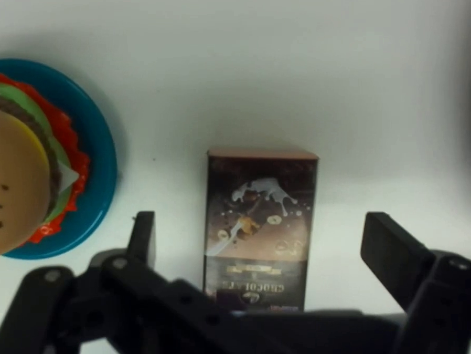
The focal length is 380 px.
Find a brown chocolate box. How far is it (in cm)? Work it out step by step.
Pixel: (261, 181)
Edges: (205, 228), (310, 231)
Span in the image = sqrt((310 - 205)**2 + (231 - 228)**2) = 105 px
True span ~ 4.7 cm
Depth = focal length * true span / span in the image = 380 * 4.7 / 105 = 17.0 cm
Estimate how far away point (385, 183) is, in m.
0.186
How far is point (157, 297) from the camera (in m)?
0.092
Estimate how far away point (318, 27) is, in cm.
17.4
